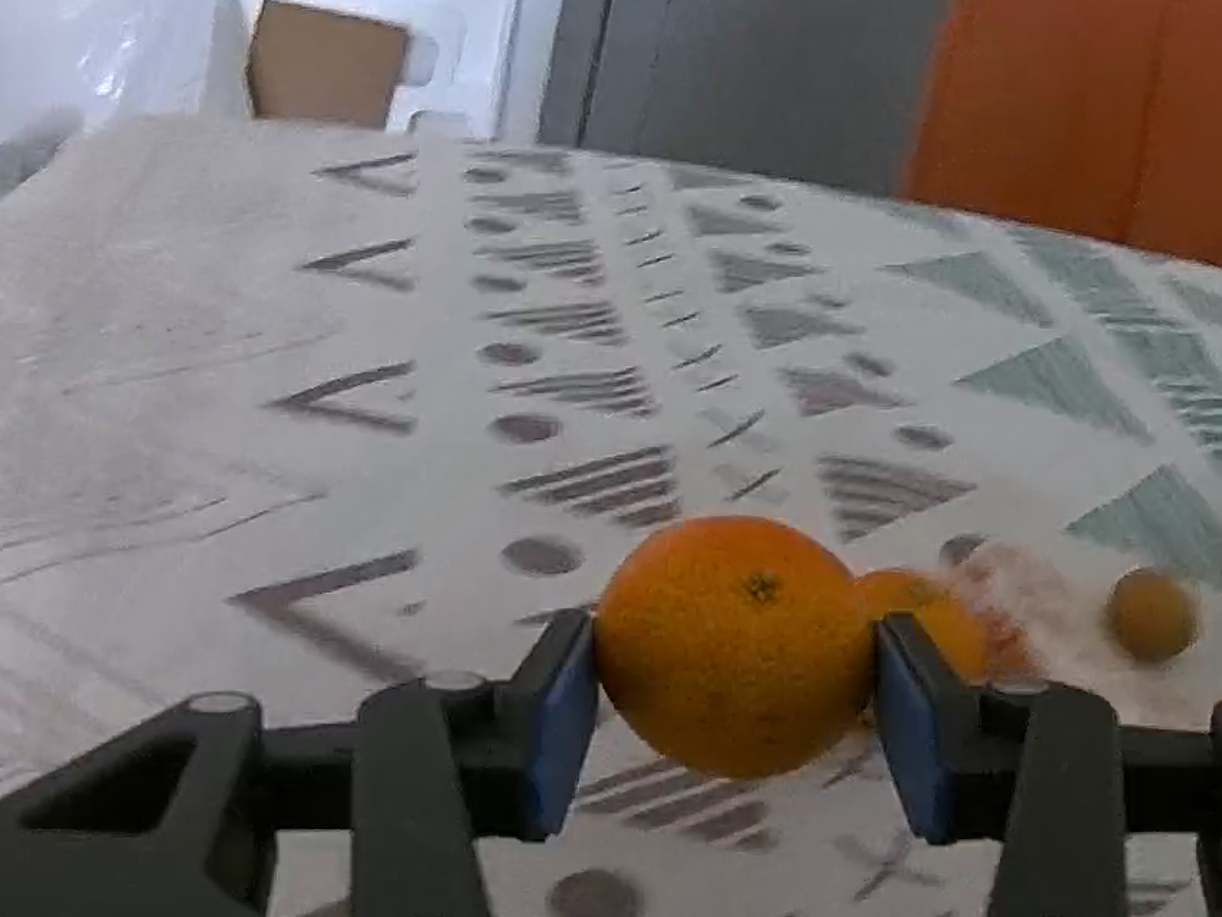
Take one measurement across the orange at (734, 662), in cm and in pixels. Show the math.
True size ≈ 3.5 cm
Endpoints: (734, 516), (734, 777)
Size in pixels = 777 − 516 = 261 px
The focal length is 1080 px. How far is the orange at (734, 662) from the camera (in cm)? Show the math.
Depth = focal length × true size / size in pixels = 1080 × 3.5 / 261 = 14.5 cm
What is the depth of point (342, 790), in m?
0.091
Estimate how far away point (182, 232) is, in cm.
35.9
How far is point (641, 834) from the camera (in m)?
0.207
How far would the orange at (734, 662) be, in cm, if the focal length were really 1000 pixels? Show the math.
Depth = focal length × true size / size in pixels = 1000 × 3.5 / 261 = 13.4 cm
